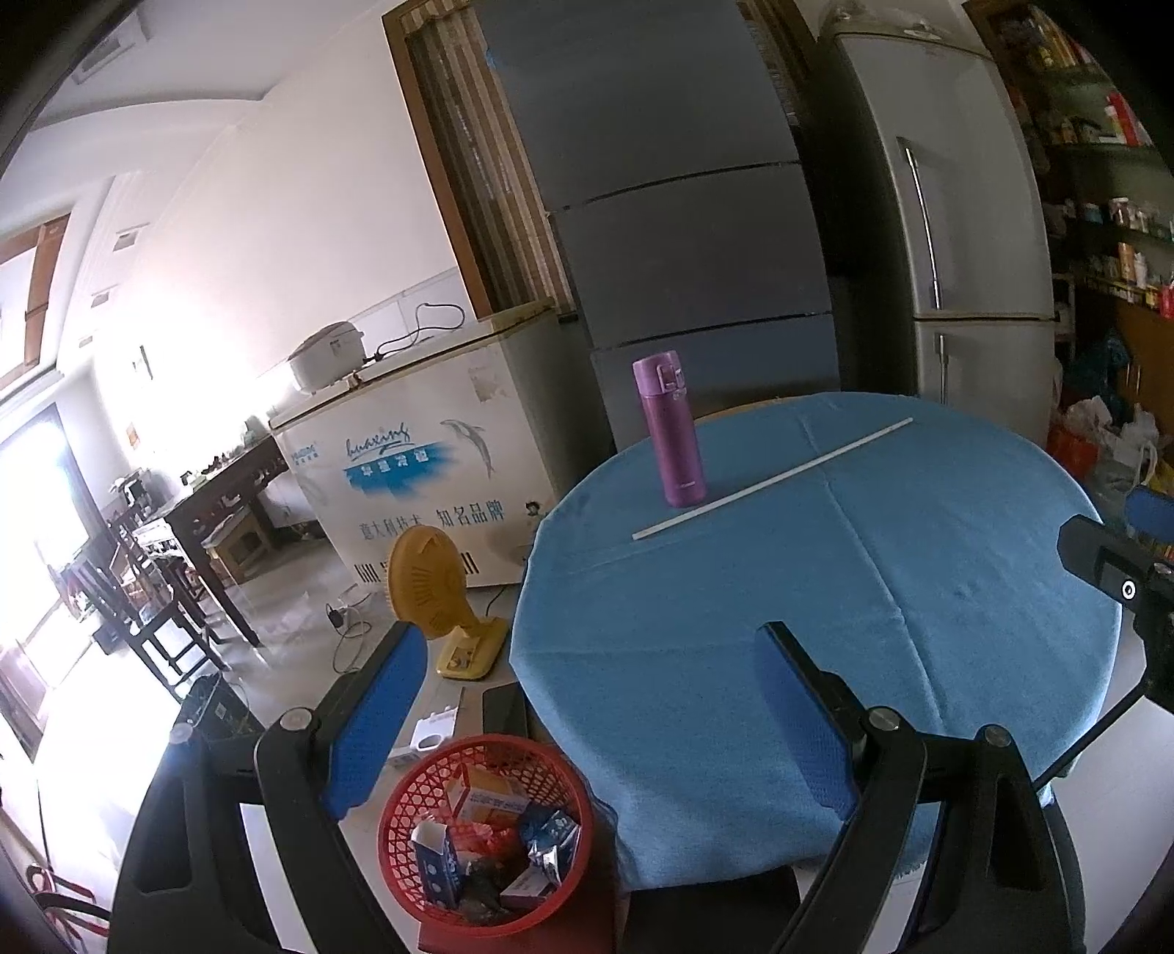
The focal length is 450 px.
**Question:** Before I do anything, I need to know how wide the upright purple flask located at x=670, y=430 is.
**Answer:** 61 millimetres

